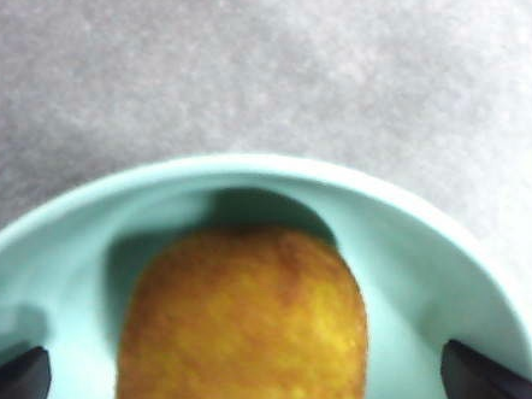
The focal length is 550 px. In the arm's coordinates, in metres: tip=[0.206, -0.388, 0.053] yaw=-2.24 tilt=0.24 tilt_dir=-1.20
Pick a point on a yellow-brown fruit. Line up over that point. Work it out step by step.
Yellow-brown fruit: pixel (240, 365)
Going straight down, the gripper lands at: (253, 358)
Error right in the image ≈ -0.004 m
Error up in the image ≈ 0.003 m
Image right, in the arm's axes = (cos(yaw), sin(yaw)) = (cos(-2.24), sin(-2.24)) = (-0.620, -0.784)
Image up, in the arm's axes = (-sin(yaw), cos(yaw)) = (0.784, -0.620)
Move = error right * image right + error up * image up = -0.004 * (-0.620, -0.784) + 0.003 * (0.784, -0.620) = (0.005, 0.001) m
Target = tip + move = (0.206, -0.388) + (0.005, 0.001) = (0.211, -0.387) m
Distance to move = sqrt(0.005^2 + 0.001^2) = 0.005 m
Lined up before the move (within 0.02 m)? 0.005 < 0.02, so yes
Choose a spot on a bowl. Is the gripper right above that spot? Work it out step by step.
Bowl: pixel (420, 239)
Going straight down, the gripper lands at: (253, 358)
Error right in the image ≈ 0.038 m
Error up in the image ≈ 0.026 m
Image right, in the arm's axes = (cos(yaw), sin(yaw)) = (cos(-2.24), sin(-2.24)) = (-0.620, -0.784)
Image up, in the arm's axes = (-sin(yaw), cos(yaw)) = (0.784, -0.620)
Move = error right * image right + error up * image up = 0.038 * (-0.620, -0.784) + 0.026 * (0.784, -0.620) = (-0.003, -0.046) m
Target = tip + move = (0.206, -0.388) + (-0.003, -0.046) = (0.203, -0.434) m
Distance to move = sqrt((-0.003)^2 + (-0.046)^2) = 0.046 m
Lined up (within 0.02 m)? 0.046 >= 0.02, so no
